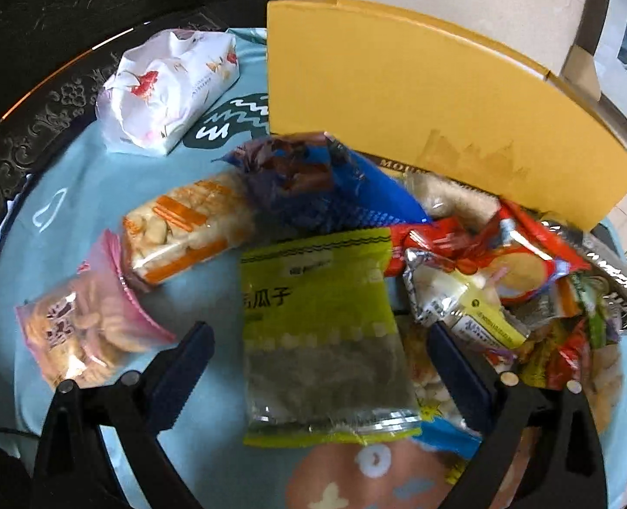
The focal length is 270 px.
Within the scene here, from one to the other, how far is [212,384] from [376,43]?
203 millimetres

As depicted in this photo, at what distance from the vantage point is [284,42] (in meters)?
0.12

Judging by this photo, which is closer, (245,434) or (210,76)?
(245,434)

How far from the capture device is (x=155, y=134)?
0.627ft

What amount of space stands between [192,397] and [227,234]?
0.09 meters

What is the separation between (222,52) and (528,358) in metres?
0.39

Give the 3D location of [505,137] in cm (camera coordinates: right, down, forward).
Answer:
(12.8, -7.8, 13.1)

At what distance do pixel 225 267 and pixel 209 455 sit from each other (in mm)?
105

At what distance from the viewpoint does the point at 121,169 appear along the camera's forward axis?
0.627ft

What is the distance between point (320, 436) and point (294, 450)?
2.1cm

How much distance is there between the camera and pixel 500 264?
0.10 m

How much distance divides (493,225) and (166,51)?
1.031ft

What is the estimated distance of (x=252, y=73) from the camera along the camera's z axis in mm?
301

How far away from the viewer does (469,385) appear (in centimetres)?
6.9

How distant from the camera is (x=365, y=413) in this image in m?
0.10

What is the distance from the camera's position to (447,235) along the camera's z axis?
0.483 feet

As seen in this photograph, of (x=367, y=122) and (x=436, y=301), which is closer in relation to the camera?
(x=436, y=301)

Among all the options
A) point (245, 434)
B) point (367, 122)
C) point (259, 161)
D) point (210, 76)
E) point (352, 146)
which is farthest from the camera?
point (210, 76)

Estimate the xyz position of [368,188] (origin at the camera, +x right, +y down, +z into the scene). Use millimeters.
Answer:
(27, -32, 124)

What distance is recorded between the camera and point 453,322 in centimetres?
9.9

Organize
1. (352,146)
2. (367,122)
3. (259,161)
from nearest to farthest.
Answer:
(259,161), (367,122), (352,146)

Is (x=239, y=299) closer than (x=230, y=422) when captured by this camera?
No

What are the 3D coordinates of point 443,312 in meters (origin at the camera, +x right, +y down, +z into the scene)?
(0.055, 0.024, 0.101)
